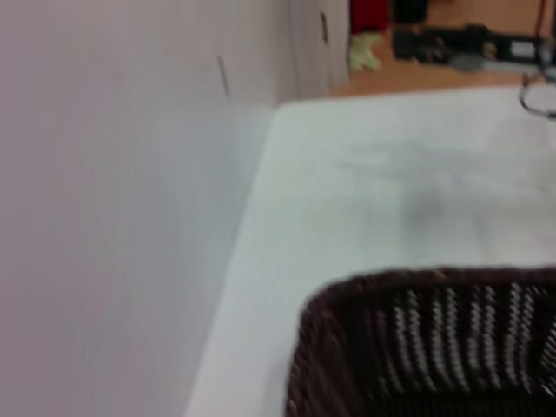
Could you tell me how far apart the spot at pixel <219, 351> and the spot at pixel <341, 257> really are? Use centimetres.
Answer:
17.8
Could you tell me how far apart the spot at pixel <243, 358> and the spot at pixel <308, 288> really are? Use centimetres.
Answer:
10.8
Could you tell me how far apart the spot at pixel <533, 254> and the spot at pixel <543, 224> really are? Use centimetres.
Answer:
5.3
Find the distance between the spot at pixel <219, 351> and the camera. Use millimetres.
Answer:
521
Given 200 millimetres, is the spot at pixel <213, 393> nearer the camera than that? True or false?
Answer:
False.
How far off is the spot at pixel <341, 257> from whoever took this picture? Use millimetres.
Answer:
605
